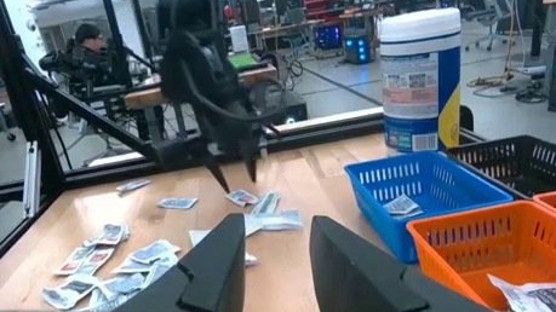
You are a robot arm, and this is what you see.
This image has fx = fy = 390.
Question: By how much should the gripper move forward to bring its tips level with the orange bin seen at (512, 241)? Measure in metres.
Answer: About 0.215 meters

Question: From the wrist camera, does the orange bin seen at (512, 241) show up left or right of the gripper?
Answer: Right

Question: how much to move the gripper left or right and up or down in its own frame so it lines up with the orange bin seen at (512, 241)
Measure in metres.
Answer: Right: 0.235 meters, then down: 0.125 meters

